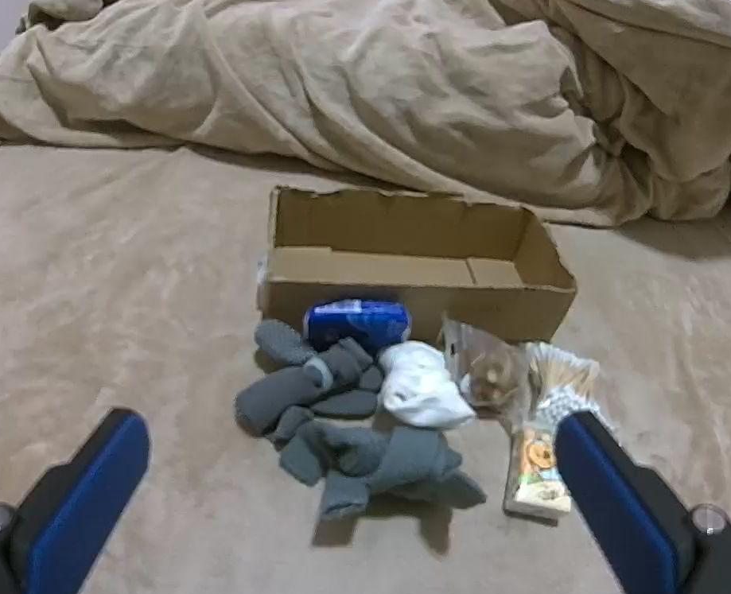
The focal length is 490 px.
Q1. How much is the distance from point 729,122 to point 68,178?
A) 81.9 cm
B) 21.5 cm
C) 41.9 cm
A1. A

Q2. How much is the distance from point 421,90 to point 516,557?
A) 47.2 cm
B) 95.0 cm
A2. A

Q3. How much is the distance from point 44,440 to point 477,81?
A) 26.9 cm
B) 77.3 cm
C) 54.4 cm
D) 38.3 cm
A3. C

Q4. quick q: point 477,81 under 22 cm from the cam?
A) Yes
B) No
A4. B

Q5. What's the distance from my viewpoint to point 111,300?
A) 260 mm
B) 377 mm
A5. B

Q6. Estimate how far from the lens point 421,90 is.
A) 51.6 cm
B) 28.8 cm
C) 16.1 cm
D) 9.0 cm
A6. A

